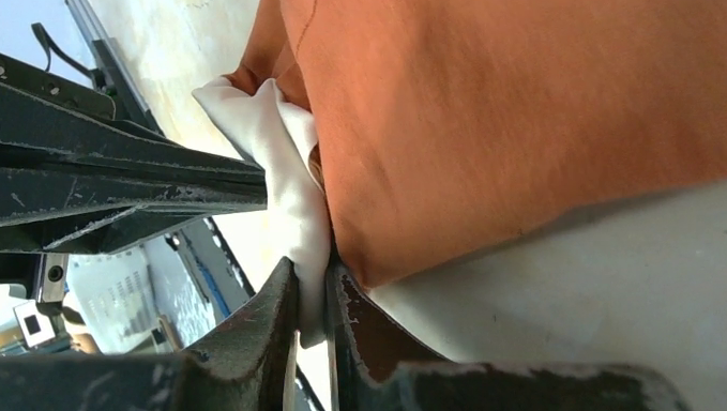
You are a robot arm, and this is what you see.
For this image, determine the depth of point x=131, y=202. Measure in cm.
11.8
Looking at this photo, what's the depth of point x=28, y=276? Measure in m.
0.154
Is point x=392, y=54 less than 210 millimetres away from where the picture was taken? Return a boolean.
True
